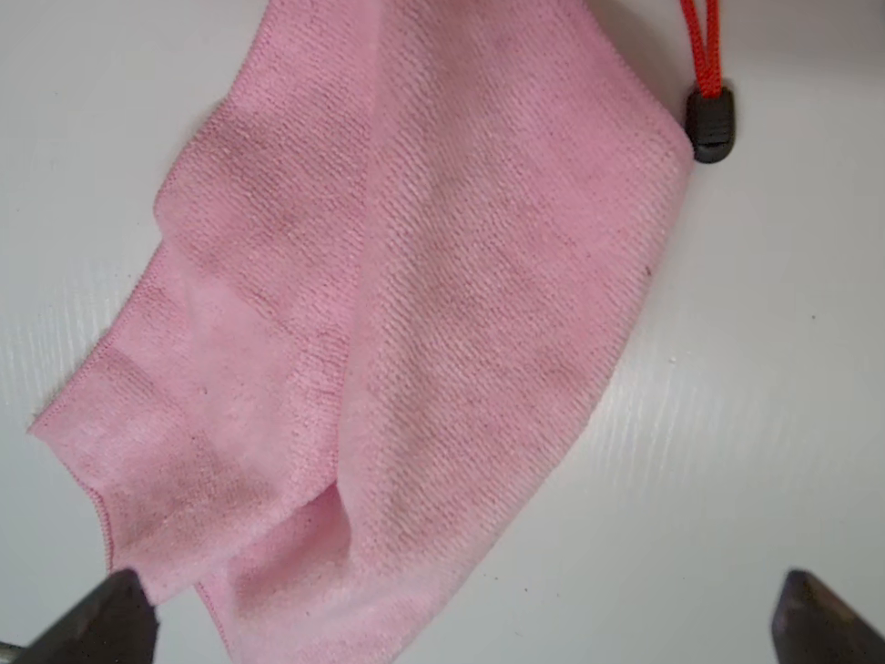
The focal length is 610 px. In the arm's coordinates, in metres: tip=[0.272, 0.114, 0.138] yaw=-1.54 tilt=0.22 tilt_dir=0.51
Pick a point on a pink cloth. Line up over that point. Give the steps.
Pink cloth: at (467, 206)
Going straight down, the gripper lands at: (485, 342)
Offset right in the picture ≈ -0.007 m
Offset up in the picture ≈ 0.041 m
Picture right, in the arm's axes = (cos(yaw), sin(yaw)) = (cos(-1.54), sin(-1.54)) = (0.031, -1.000)
Picture up, in the arm's axes = (-sin(yaw), cos(yaw)) = (1.000, 0.031)
Move = offset right × picture right + offset up × picture up = -0.007 × (0.031, -1.000) + 0.041 × (1.000, 0.031) = (0.041, 0.008) m
Target = tip + move = (0.272, 0.114) + (0.041, 0.008) = (0.313, 0.122) m
Distance to move = √(0.041² + 0.008²) = 0.042 m
Already lined up (within 0.02 m)? 0.042 ≥ 0.02, so no
